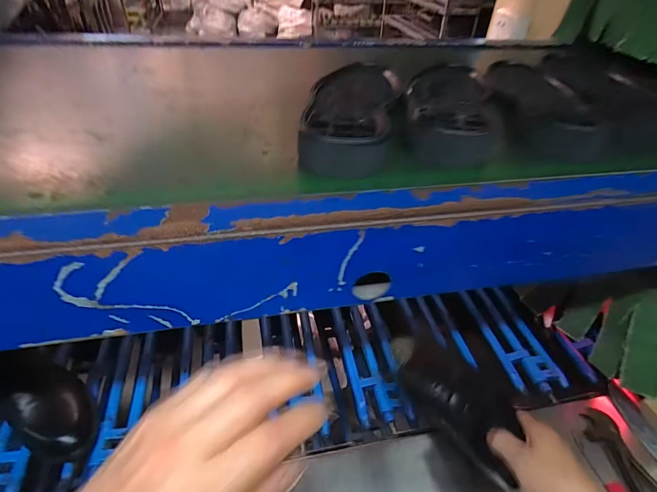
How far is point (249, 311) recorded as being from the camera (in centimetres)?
25.8

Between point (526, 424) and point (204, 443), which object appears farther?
point (526, 424)

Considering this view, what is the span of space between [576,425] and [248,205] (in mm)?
622

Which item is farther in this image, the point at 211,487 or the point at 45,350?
the point at 45,350

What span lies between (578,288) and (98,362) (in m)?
0.861

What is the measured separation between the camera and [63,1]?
2144mm

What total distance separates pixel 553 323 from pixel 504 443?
0.412 m

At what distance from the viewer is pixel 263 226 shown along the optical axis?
218mm

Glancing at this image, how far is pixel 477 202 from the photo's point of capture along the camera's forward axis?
25.2 cm

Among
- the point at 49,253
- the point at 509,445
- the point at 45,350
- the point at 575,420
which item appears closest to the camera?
the point at 49,253

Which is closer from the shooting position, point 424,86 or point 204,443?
point 204,443

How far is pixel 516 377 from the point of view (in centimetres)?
66.6

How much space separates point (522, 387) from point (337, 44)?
661mm

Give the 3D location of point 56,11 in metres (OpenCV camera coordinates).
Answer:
(-1.514, -1.307, 2.067)

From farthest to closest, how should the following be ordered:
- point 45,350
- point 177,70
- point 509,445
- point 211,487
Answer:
1. point 45,350
2. point 177,70
3. point 509,445
4. point 211,487

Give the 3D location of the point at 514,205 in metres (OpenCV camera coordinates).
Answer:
(0.126, -0.027, 0.251)

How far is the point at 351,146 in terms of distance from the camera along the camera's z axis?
0.278 meters

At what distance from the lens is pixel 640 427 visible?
1.895 feet

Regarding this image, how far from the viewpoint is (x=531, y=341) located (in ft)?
2.419

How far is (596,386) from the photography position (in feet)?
2.226

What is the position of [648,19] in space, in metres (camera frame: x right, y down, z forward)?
(0.456, -0.322, 0.529)

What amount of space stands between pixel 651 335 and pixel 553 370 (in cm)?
19.1

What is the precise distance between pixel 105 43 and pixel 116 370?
0.525m
